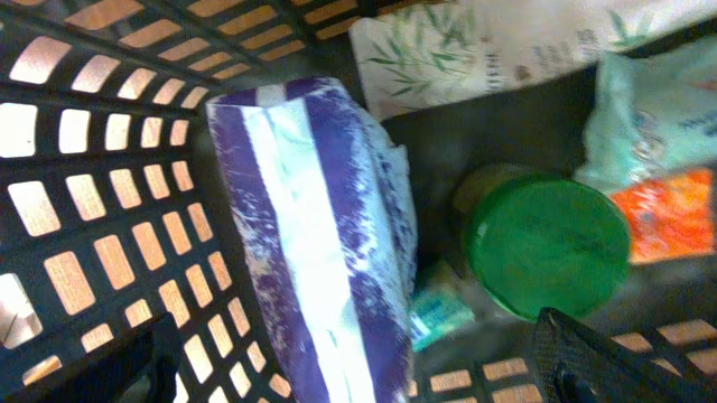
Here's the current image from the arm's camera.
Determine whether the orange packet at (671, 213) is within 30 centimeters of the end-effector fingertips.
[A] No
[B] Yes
B
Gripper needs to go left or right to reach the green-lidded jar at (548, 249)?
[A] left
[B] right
B
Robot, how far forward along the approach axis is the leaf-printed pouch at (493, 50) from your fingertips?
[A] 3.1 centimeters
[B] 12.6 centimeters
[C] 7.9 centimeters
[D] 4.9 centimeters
B
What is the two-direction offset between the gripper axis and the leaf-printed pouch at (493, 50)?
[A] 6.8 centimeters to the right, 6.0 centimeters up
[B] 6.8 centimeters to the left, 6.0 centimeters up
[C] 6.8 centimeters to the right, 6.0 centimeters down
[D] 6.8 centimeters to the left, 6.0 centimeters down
A
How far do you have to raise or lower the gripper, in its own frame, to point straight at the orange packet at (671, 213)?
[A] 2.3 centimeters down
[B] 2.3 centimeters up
A
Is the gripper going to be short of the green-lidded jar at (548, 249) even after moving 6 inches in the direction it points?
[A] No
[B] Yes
A
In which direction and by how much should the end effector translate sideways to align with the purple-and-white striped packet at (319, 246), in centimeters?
1.4 centimeters to the left
